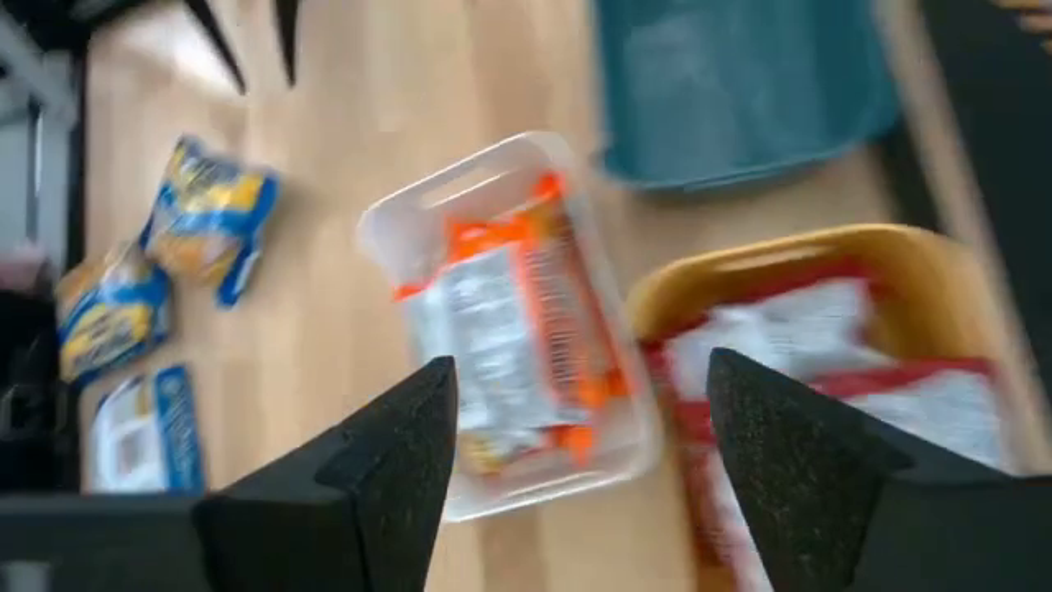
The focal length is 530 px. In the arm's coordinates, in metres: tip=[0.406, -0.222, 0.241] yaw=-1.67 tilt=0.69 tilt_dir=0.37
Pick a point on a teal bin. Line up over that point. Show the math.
Teal bin: at (750, 89)
Where the gripper would land: (671, 411)
Gap right in the image ≈ 0.063 m
Gap up in the image ≈ 0.215 m
Image right, in the arm's axes = (cos(yaw), sin(yaw)) = (cos(-1.67), sin(-1.67)) = (-0.099, -0.995)
Image up, in the arm's axes = (-sin(yaw), cos(yaw)) = (0.995, -0.099)
Move = gap right * image right + gap up * image up = 0.063 * (-0.099, -0.995) + 0.215 * (0.995, -0.099) = (0.208, -0.084) m
New position = tip + move = (0.406, -0.222) + (0.208, -0.084) = (0.614, -0.306) m
Distance to move = sqrt(0.208^2 + (-0.084)^2) = 0.224 m
Already lined up (within 0.02 m)? 0.224 >= 0.02, so no
